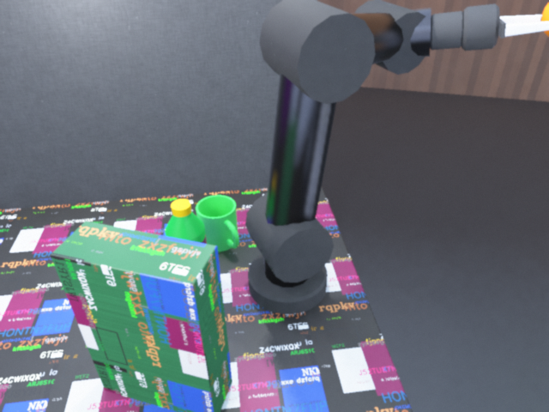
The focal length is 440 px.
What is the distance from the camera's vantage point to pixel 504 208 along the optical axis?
2158mm

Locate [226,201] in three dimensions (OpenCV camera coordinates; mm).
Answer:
(-92, -9, 844)

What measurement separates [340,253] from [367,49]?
412 mm

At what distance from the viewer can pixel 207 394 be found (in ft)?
1.732

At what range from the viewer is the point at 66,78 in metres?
0.975

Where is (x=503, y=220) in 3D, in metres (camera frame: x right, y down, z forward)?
(1.074, 0.066, 2.080)

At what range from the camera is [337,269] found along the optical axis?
789mm

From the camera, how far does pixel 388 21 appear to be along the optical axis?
2.211ft

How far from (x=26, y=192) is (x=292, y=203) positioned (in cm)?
82.5

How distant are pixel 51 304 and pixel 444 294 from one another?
55.89 inches

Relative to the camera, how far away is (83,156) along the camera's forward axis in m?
1.086

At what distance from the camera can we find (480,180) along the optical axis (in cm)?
236.3

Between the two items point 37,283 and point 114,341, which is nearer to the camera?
point 114,341

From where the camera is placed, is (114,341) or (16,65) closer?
(114,341)

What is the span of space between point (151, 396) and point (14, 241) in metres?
0.485

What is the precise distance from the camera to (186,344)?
0.481m

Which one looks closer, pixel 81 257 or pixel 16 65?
pixel 81 257

